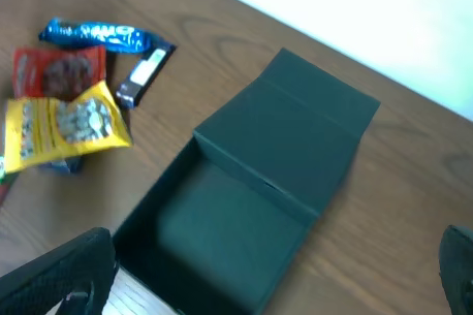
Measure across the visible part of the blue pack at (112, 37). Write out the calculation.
Actual size: about 18.1 cm
Opposite edges: (43, 30), (151, 41)
Size in pixels = sqrt((151 - 43)^2 + (41 - 30)^2) = 109 px
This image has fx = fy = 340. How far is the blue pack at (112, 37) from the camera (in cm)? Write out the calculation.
Distance from the camera = focal length * actual size / size in pixels = 340 * 18.1 / 109 = 56.5 cm
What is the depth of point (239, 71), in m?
0.588
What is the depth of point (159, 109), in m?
0.553
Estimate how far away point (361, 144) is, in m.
0.546
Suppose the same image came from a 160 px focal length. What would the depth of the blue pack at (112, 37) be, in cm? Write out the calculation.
Distance from the camera = focal length * actual size / size in pixels = 160 * 18.1 / 109 = 26.6 cm
